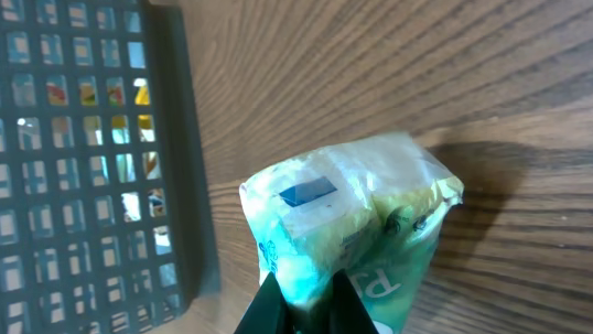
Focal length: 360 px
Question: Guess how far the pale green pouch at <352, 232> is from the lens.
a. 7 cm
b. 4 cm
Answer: a

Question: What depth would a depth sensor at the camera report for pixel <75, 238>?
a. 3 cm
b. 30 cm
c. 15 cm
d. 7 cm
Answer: b

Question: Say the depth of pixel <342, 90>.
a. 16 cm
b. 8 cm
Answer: a

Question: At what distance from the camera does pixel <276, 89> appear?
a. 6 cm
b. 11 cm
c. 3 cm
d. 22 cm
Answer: d

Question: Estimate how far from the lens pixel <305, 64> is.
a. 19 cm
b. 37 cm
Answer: a

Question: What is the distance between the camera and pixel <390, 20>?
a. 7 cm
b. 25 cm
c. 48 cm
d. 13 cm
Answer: d

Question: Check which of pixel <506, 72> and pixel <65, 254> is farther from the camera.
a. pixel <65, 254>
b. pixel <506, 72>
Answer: a

